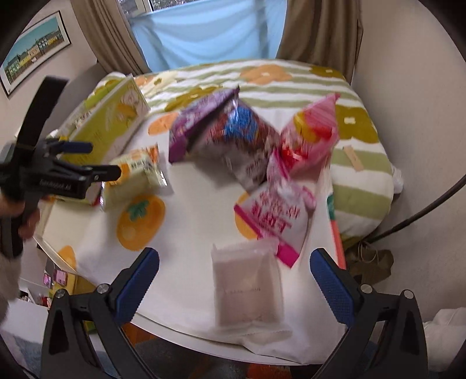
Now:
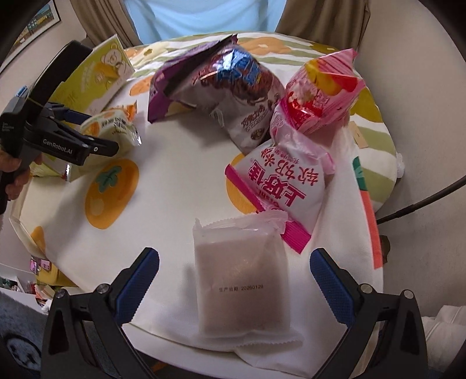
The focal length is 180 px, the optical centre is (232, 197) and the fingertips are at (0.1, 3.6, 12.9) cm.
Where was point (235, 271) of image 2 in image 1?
[241, 280]
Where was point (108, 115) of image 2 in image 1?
[135, 157]
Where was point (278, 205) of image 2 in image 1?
[273, 232]
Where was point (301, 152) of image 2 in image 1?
[287, 194]
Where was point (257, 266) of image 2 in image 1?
[257, 276]
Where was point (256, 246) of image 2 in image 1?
[256, 262]
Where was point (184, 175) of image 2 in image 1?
[202, 211]
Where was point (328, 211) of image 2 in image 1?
[310, 236]
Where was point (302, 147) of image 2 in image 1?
[288, 190]
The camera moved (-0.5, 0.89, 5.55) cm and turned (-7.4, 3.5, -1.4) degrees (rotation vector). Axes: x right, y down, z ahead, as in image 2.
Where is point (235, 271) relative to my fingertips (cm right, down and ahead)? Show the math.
Match in image 1: (241, 280)
Lens distortion: too large to triangulate
Depth ≈ 11.2 cm
Right of the camera ≈ 0.2 cm
Down from the camera ≈ 4.9 cm
From the fingertips = (right, down, depth) - fingertips = (0.2, 4.9, 11.2) - (0.1, 3.6, 12.9) = (0.1, 1.3, -1.7) cm
Between the fingers? yes
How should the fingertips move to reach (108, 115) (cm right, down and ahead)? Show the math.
Match in image 1: (135, 157)
Lens distortion: too large to triangulate
Depth ≈ 17.2 cm
Right of the camera ≈ -16.0 cm
Down from the camera ≈ -10.6 cm
From the fingertips = (right, down, depth) - fingertips = (-16.0, -10.6, 17.2) - (0.1, 3.6, 12.9) = (-16.1, -14.2, 4.3) cm
Between the fingers? no
